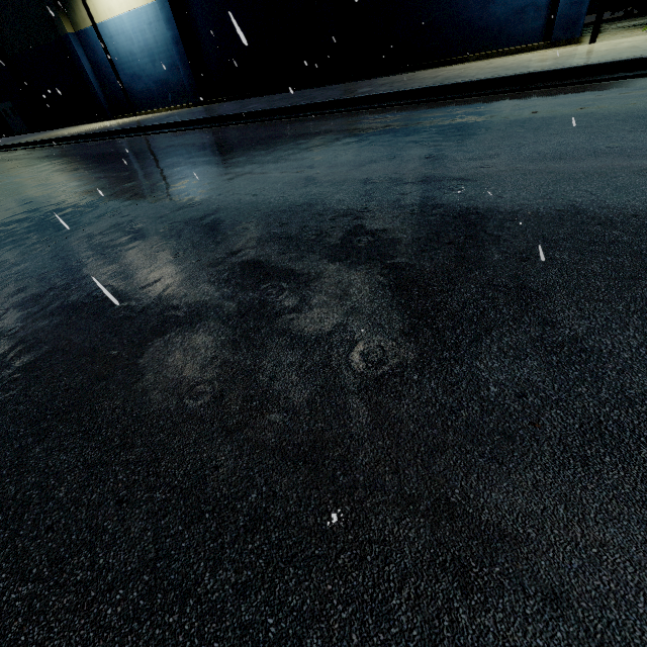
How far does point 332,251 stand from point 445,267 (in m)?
0.95

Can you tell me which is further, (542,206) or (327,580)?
(542,206)

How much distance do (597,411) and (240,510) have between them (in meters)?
1.49

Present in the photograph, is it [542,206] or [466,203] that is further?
[466,203]

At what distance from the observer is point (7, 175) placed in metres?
10.2

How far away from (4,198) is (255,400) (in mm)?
9288

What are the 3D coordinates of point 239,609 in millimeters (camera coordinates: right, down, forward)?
(-266, 901, 1021)

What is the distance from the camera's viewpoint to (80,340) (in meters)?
2.34

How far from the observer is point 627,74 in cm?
634

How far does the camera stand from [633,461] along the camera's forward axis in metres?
1.16

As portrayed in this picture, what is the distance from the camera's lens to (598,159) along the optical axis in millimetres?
3406

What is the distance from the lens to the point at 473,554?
40.6 inches

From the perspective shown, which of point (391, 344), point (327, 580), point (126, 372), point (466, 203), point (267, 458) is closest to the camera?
point (327, 580)

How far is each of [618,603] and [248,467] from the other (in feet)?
4.10

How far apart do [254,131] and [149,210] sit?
5.68 m

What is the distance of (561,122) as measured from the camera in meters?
4.70

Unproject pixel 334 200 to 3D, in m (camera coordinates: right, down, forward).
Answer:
(0.12, -1.41, 3.73)

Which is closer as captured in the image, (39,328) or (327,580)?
(327,580)

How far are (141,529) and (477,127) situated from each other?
6.50m

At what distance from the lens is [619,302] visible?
177 centimetres

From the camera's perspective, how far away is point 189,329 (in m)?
2.23

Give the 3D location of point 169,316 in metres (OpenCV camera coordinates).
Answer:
(-1.14, -0.05, 2.39)

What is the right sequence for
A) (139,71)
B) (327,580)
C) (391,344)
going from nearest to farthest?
(327,580)
(391,344)
(139,71)
